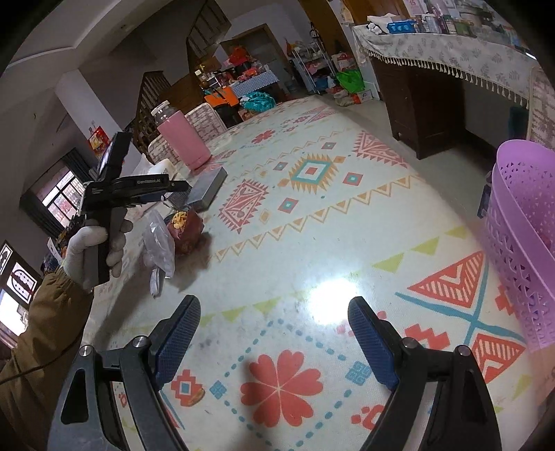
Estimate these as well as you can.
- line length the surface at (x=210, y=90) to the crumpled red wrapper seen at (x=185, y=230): 2.84 m
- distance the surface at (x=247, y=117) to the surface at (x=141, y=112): 2.46 m
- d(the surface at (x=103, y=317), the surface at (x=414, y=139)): 1.75 m
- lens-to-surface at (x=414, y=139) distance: 1.12 m
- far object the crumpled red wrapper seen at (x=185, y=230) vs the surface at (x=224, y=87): The surface at (x=224, y=87)
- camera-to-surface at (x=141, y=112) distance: 2.92 m
